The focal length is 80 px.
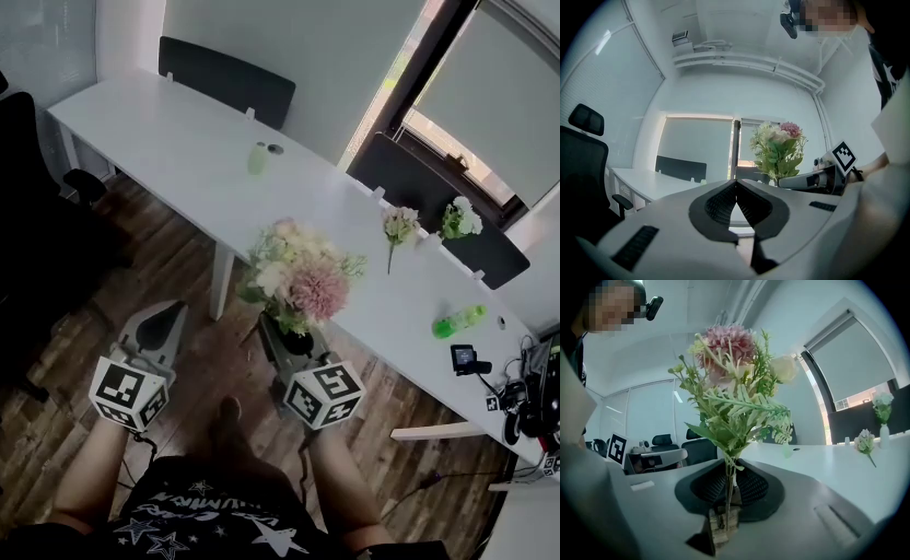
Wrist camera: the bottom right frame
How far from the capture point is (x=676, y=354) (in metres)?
1.452

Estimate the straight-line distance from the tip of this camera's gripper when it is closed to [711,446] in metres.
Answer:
1.163

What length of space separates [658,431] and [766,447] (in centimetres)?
180.1

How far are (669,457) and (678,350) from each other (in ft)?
8.272

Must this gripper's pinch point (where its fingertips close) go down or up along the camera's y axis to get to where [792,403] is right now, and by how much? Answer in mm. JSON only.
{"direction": "up", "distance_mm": 243}

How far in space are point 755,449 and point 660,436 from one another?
1399 mm

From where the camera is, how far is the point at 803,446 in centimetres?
63.8

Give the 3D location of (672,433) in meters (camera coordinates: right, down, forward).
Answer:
(-1.081, 0.256, 1.248)

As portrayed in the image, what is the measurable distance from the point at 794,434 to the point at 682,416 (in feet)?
5.633

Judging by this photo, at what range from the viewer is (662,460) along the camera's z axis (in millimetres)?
125

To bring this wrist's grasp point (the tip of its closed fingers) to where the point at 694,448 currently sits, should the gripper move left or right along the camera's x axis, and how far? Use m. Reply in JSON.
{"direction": "left", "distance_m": 0.551}

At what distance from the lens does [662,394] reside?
1.303 meters

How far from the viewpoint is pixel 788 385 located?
2.881ft

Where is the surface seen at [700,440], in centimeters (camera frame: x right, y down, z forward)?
(-49.3, 32.1, 112.3)

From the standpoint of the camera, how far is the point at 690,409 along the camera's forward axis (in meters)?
1.441

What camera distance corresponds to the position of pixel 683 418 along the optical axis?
1361 millimetres

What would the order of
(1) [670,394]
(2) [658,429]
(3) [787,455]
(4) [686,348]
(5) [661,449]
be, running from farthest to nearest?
(4) [686,348]
(1) [670,394]
(2) [658,429]
(5) [661,449]
(3) [787,455]

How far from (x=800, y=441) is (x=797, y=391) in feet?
1.968

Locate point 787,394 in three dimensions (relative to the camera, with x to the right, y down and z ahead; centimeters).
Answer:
(67.7, -30.5, 92.7)

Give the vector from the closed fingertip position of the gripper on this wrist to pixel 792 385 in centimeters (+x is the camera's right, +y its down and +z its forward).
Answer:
(70.6, -46.0, 72.9)

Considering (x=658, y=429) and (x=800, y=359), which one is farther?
(x=658, y=429)

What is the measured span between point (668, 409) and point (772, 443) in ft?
6.145

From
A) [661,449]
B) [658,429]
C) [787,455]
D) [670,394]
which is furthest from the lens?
[670,394]

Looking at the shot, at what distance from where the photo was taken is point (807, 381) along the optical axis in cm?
65.4

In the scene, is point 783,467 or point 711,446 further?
point 711,446

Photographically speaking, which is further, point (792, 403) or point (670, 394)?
point (670, 394)

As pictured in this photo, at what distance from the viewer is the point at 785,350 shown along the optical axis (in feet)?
2.196
